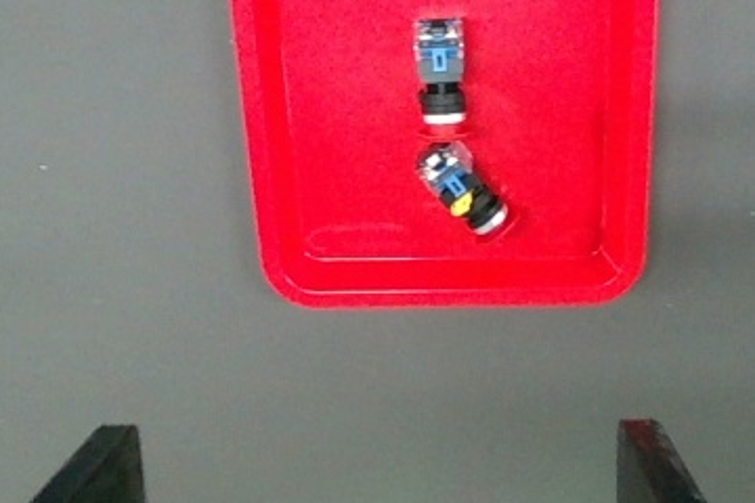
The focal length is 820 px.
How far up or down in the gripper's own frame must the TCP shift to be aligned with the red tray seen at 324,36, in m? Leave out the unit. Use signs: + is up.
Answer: 0.116
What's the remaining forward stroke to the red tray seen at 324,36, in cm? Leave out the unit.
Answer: 38.9
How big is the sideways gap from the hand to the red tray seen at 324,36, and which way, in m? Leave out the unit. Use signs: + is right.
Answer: -0.064
